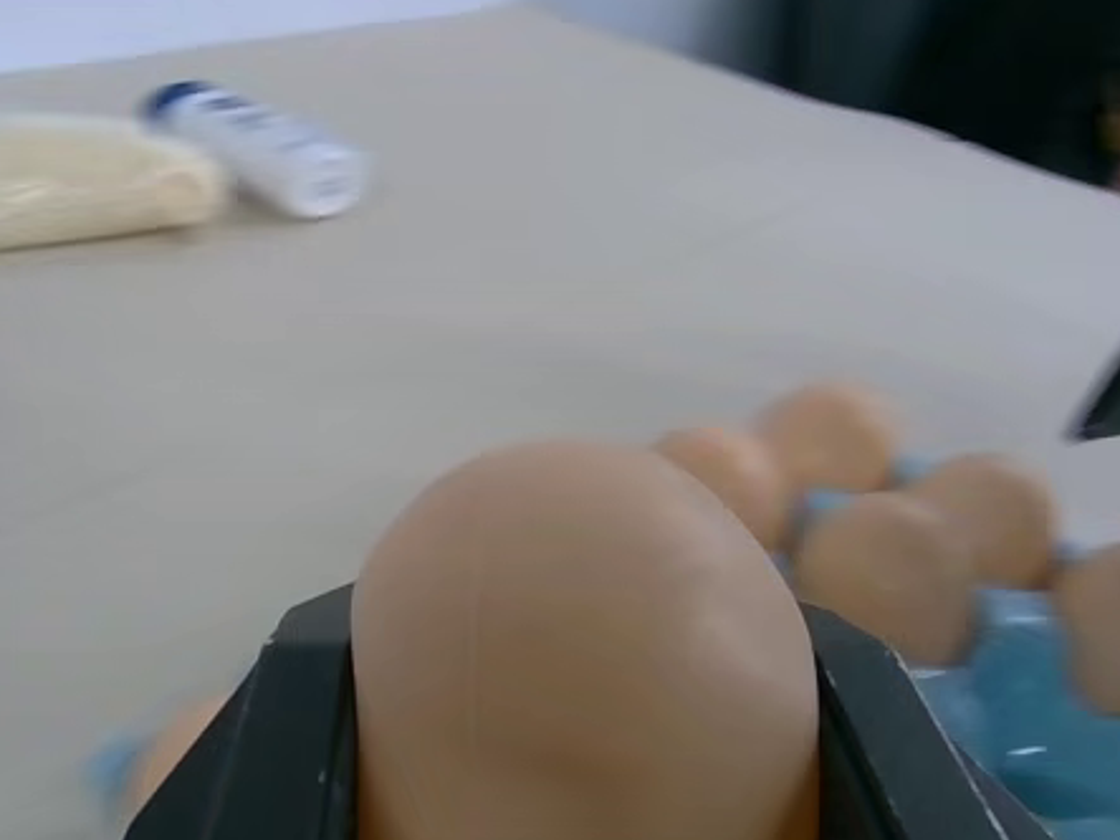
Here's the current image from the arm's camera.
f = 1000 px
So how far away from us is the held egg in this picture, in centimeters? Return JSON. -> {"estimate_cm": 6.6}
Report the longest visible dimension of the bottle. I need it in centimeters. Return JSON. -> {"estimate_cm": 11.2}
